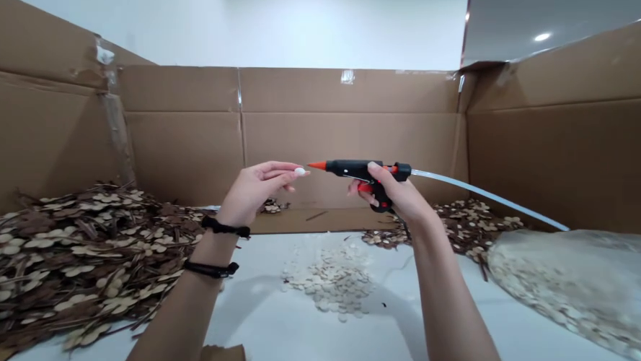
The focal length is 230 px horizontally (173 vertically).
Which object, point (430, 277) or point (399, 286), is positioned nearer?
point (430, 277)

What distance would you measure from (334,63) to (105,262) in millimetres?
1872

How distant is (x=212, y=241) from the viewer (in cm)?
25.5

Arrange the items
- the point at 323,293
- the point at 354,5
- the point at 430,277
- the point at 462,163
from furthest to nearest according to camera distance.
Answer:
the point at 354,5 > the point at 462,163 > the point at 323,293 > the point at 430,277

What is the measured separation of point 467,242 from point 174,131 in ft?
3.127

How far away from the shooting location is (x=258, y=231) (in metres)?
0.673

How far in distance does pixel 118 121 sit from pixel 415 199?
0.830 meters

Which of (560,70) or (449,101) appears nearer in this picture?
(560,70)

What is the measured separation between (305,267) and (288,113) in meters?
0.550

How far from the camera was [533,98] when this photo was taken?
51.9 centimetres

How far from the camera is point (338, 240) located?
0.620 metres

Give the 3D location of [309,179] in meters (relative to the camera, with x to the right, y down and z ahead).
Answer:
(-0.041, -0.010, 0.859)

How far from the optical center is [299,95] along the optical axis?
664 mm

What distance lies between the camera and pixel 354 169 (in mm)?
275

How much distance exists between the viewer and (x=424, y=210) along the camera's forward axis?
0.285 meters

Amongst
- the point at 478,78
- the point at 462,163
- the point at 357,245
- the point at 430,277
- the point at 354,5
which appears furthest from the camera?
the point at 354,5

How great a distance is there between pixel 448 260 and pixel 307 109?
0.614 metres

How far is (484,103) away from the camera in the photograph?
2.152 feet

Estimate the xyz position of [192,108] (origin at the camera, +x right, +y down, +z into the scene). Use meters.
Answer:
(-0.409, -0.299, 0.667)

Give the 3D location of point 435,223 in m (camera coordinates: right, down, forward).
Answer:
(0.137, 0.066, 0.287)

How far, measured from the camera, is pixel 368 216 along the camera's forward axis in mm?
750

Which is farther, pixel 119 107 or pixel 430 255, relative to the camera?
pixel 119 107

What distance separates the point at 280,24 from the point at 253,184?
1891mm
